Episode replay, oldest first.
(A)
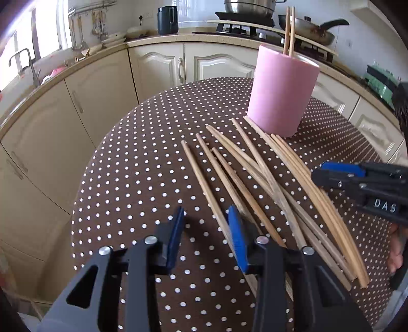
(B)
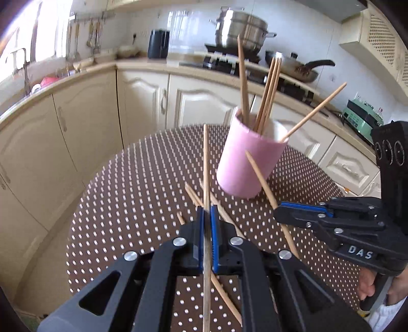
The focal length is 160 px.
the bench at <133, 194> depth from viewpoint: 207 millimeters
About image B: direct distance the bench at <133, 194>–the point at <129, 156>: 85 millimeters
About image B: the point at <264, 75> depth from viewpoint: 619 millimeters
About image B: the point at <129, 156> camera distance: 258 millimeters
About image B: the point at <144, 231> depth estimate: 174 millimeters
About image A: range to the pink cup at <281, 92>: 147 millimeters
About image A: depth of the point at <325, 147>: 189 millimeters
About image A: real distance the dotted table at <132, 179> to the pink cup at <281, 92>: 190 millimeters
